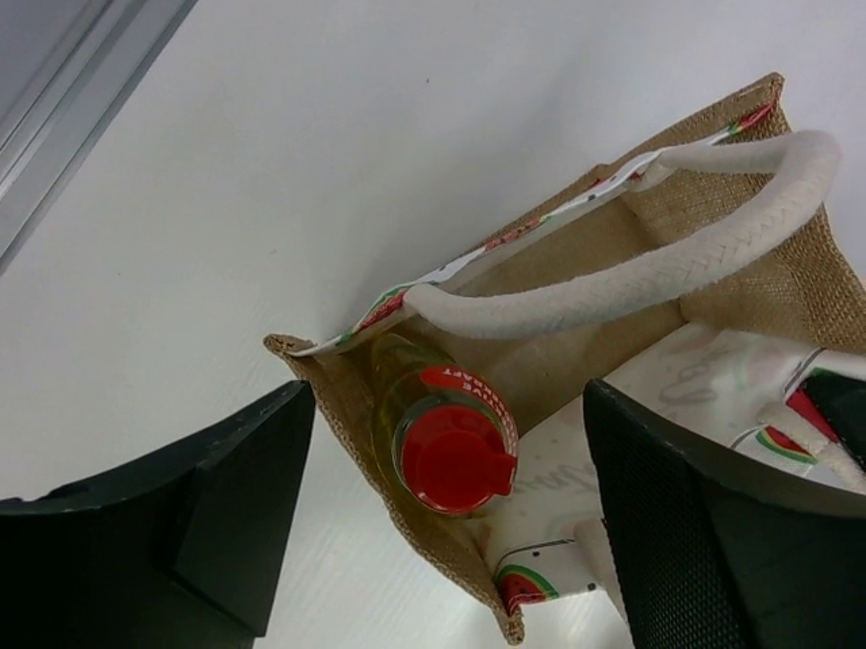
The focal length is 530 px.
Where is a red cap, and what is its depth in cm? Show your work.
Location: (455, 463)
Edges: (424, 412), (481, 503)
Apparent size = √((481 − 424)² + (503 − 412)²) = 107 px
Physical size ≈ 2.9 cm
Depth = focal length × physical size / apparent size = 530 × 2.9 / 107 = 14.4 cm
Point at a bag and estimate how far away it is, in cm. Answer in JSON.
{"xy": [792, 290], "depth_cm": 23.1}
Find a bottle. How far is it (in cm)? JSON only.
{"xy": [443, 429], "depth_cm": 14.4}
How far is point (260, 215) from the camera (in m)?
0.342
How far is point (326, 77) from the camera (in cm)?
34.9
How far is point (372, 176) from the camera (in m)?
0.347
